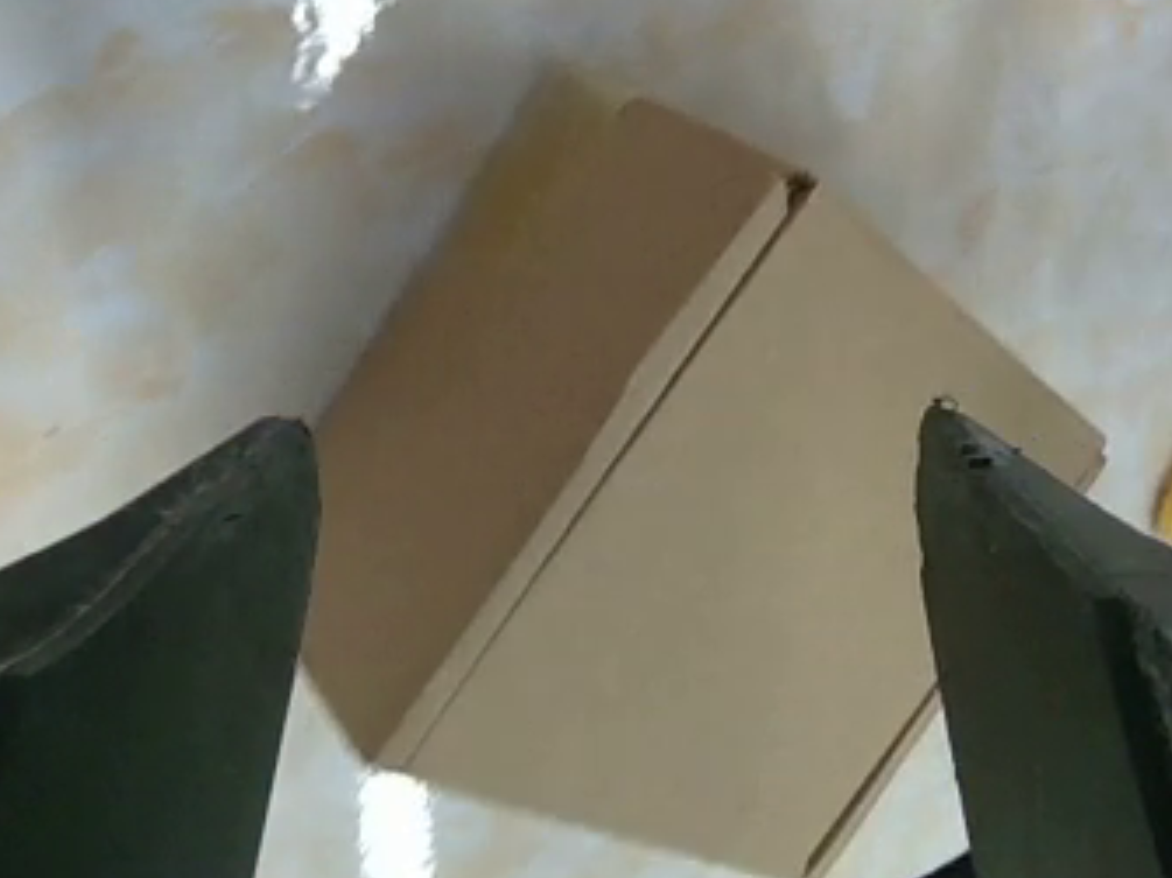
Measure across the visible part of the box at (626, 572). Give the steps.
Physical size ≈ 10.1 cm
Endpoints: (484, 795), (856, 215)
Apparent size = √((856 − 484)² + (795 − 215)²) = 689 px
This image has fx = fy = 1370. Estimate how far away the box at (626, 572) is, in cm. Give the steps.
Distance from the camera = focal length × physical size / apparent size = 1370 × 10.1 / 689 = 20.1 cm
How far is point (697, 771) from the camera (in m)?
0.225
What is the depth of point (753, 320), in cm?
19.2
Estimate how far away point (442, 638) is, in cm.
18.8
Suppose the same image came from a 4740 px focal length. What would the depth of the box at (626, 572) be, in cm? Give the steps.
Distance from the camera = focal length × physical size / apparent size = 4740 × 10.1 / 689 = 69.5 cm
